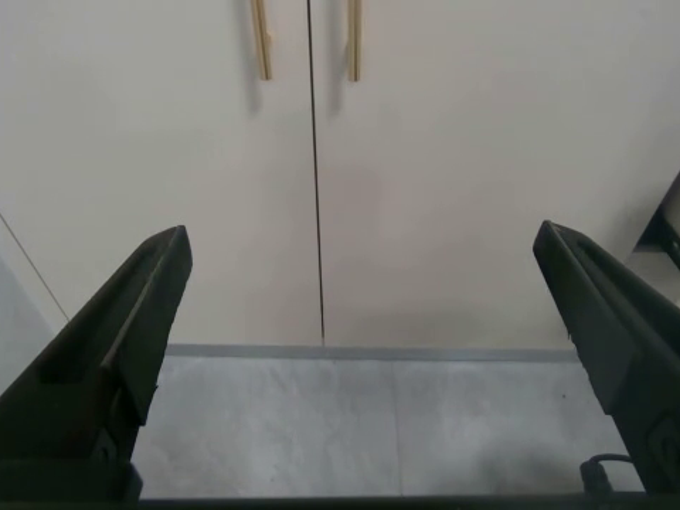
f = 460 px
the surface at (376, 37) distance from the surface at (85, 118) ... 0.28 m
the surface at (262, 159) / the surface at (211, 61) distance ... 0.10 m
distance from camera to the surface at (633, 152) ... 0.46 m
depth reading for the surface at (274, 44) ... 0.39 m
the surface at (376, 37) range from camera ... 0.39 m
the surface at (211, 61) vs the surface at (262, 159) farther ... The surface at (262, 159)
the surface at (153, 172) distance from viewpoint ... 0.48 m
